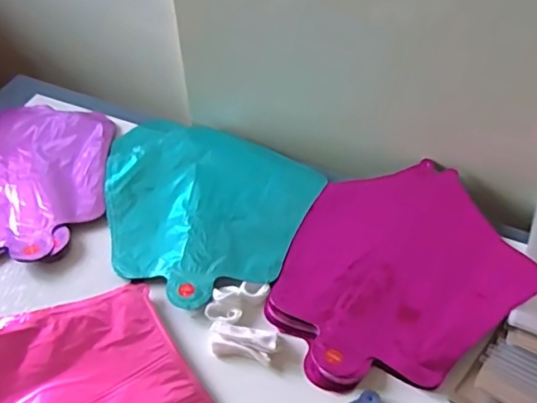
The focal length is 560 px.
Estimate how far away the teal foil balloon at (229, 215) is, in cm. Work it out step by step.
Edges: (103, 183), (327, 183)
Real size ≈ 24.0 cm
Size in pixels = 327 − 103 = 224 px
Depth = focal length × real size ÷ size in pixels = 560 × 24.0 ÷ 224 = 60.0 cm
